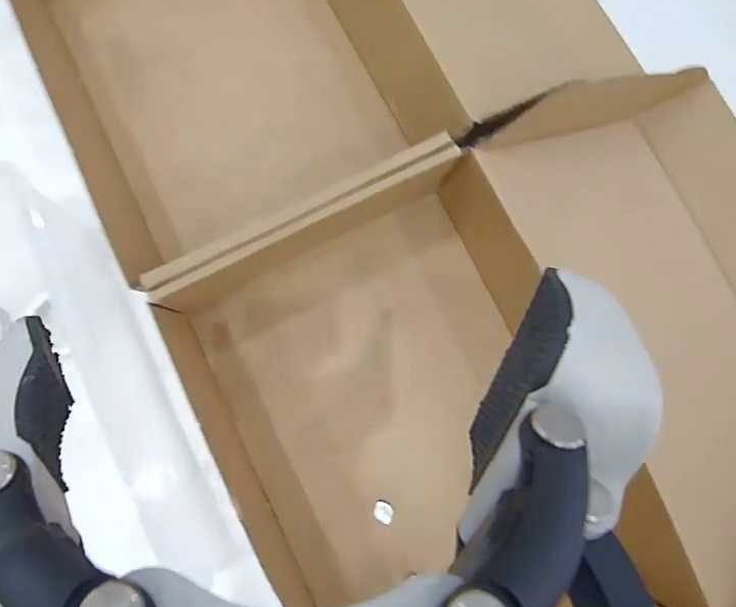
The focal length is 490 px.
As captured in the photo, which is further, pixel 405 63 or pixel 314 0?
pixel 314 0

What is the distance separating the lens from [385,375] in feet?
1.14

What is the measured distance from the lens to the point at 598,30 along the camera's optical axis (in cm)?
43.8

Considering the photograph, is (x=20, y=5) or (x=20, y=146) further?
(x=20, y=146)

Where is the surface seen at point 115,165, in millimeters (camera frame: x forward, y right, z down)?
(332, -184, -99)

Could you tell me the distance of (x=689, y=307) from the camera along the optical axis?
36.1cm

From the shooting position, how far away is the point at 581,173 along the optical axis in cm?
34.4

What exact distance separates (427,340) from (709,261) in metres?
0.24

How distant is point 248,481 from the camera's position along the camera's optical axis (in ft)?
1.01

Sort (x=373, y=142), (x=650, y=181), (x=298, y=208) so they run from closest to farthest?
(x=298, y=208)
(x=373, y=142)
(x=650, y=181)

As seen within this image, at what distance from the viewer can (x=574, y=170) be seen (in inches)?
13.39

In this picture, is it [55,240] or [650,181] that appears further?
[650,181]

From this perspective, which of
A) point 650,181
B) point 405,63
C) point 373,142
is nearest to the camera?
point 405,63

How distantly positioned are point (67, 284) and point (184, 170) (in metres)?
0.12

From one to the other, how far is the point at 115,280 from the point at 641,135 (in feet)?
1.41

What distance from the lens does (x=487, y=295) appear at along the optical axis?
358 millimetres

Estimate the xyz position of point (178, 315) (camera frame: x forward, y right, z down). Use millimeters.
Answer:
(317, -129, 9)

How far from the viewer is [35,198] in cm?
34.1

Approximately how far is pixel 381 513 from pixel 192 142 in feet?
0.97

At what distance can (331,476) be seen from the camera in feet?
1.11

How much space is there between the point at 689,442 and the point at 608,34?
345 mm

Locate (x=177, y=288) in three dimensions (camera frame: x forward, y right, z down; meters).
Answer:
(0.279, -0.115, -0.008)

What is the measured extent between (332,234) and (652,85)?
251 mm
